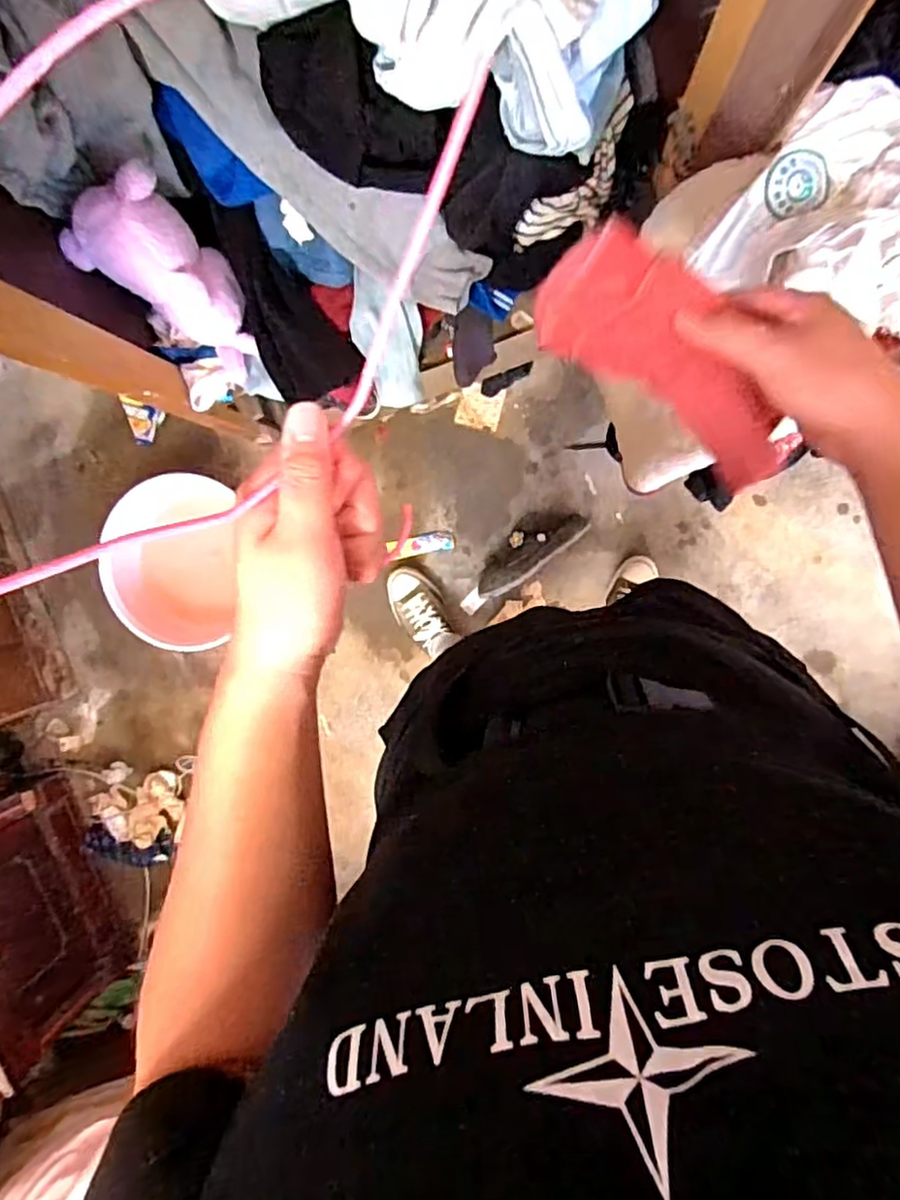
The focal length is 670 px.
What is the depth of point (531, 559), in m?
1.38
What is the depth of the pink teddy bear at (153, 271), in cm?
89.6
